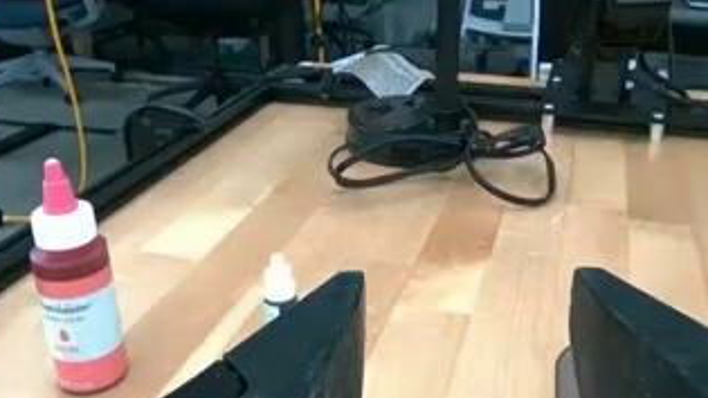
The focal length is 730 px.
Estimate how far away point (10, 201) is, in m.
2.524
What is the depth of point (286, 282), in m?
0.407
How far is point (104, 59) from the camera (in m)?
3.924
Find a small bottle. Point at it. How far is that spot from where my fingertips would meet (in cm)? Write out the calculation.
Where the fingertips would meet: at (476, 305), depth ≈ 11.0 cm
Small bottle: at (70, 268), depth ≈ 34.0 cm
Forward = object depth − fingertip depth = 34.0 − 11.0 = 23.0 cm
Right of the fingertips ≈ -16.9 cm
Down from the fingertips ≈ 2.3 cm
Total distance = √(forward² + right² + down²) = √(23.0² + (-16.9)² + 2.3²) = 28.6 cm
